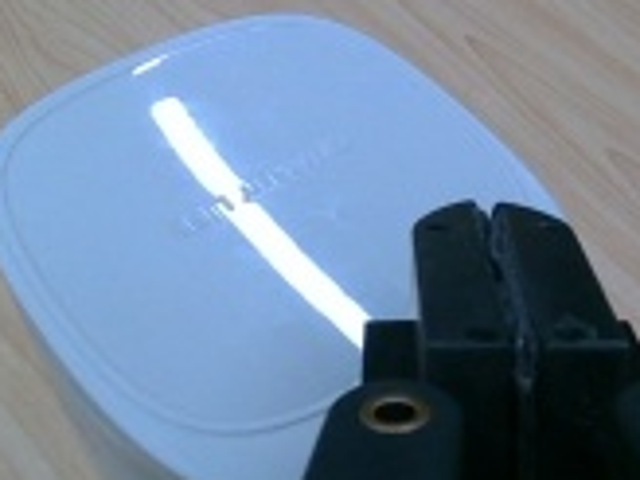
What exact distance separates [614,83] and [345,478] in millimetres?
286

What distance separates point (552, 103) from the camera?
30.9cm

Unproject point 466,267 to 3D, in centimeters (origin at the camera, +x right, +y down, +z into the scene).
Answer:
(1.6, 0.3, 9.2)

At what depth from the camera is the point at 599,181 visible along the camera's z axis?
0.284 meters

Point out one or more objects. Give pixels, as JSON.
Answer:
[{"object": "white lid", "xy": [240, 216]}]

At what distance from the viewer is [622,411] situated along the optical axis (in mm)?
68

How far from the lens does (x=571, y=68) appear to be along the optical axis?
32.0cm

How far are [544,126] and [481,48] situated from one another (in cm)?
4.7

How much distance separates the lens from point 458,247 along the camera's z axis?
98mm

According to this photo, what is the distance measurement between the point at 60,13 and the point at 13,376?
158 mm

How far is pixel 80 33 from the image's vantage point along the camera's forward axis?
32.9cm

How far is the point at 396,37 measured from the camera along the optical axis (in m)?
0.331

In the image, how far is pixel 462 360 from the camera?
78 mm

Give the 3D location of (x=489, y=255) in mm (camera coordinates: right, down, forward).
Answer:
(20, 2, 98)

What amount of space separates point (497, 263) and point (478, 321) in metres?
0.016
